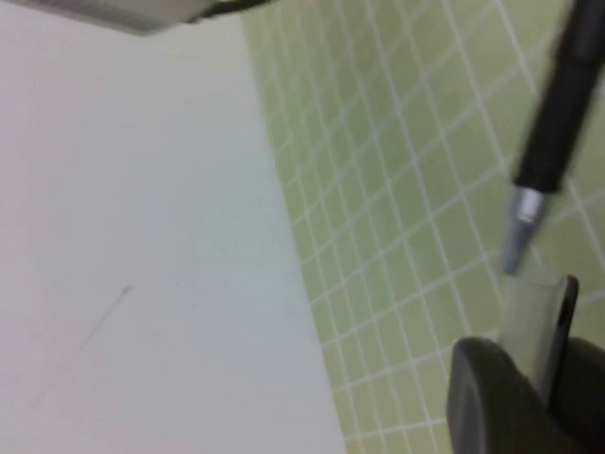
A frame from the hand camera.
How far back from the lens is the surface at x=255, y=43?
It's about 717 mm away.

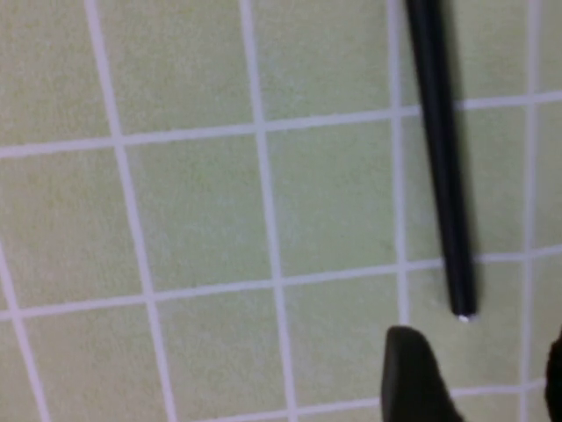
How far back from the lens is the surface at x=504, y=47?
It's about 151 mm away.

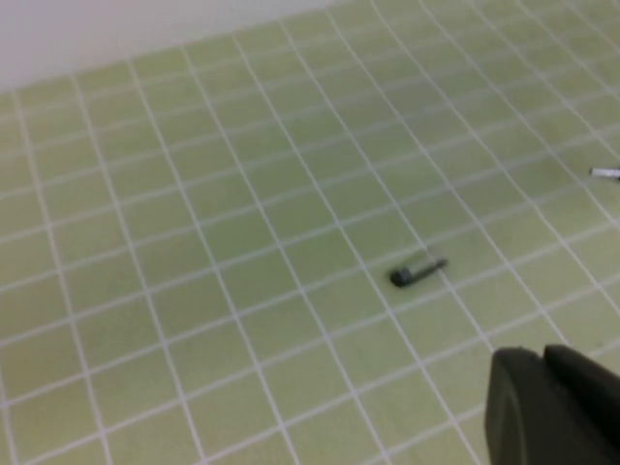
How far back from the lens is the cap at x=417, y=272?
It's about 404 mm away.

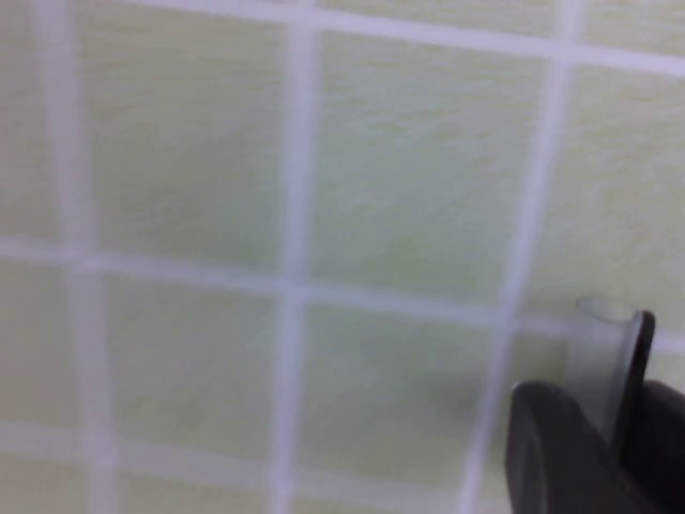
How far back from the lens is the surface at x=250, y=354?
It's about 148 mm away.

